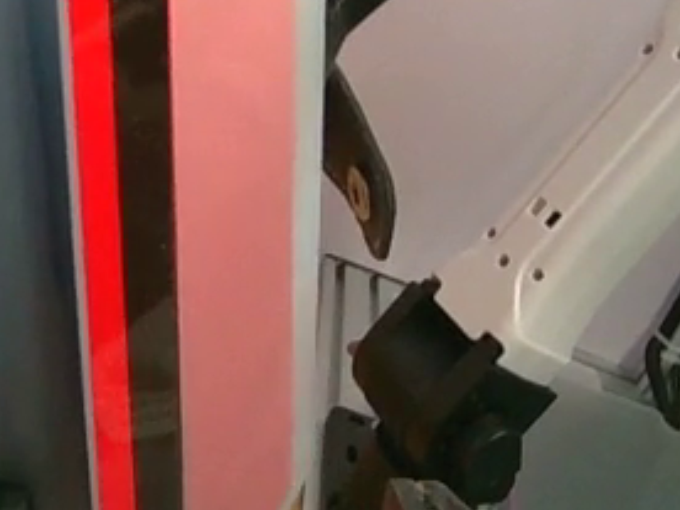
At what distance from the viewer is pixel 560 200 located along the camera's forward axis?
45.6 cm

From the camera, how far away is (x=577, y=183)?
1.489 feet

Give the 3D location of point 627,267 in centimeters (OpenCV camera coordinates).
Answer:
(12.8, 0.5, 46.1)

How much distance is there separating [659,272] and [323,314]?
0.916ft

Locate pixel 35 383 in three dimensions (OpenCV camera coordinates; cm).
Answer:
(-2.9, 1.2, 8.9)

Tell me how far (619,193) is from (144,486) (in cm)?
38.5

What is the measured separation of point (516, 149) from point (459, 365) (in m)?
0.356

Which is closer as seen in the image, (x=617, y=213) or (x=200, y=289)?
(x=200, y=289)

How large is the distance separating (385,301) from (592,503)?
220mm

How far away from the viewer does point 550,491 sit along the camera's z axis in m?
0.666

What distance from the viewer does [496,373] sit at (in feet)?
1.499

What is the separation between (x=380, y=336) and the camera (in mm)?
497

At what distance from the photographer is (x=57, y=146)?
8.2 cm

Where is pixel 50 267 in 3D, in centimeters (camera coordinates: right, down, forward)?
(-2.7, 0.1, 8.8)

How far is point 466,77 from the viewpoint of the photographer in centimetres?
75.3

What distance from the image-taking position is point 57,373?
91 millimetres

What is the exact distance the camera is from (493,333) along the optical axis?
0.457m

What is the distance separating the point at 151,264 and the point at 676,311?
2.607ft

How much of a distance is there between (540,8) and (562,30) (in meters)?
0.024
